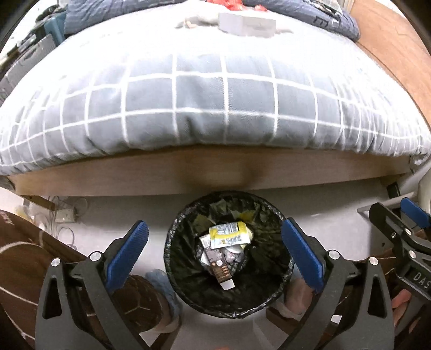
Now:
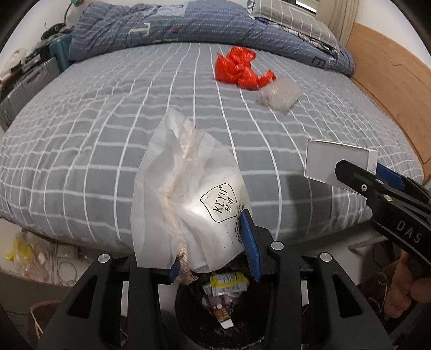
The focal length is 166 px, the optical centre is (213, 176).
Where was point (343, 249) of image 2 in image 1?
[353, 211]
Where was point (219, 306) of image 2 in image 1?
[219, 263]
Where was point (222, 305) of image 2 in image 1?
[223, 261]
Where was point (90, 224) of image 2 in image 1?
[64, 128]
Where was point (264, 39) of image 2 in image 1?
out of view
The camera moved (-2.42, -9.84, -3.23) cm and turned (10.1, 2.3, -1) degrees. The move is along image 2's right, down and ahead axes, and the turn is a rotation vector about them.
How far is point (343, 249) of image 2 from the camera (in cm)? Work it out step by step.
Same point in image 1: (353, 211)
Lens distortion: too large to triangulate
Depth by eye ≈ 62.7 cm
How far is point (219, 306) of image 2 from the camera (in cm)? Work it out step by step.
Same point in image 1: (219, 263)
Lens distortion: too large to triangulate
Depth by eye ≈ 42.3 cm
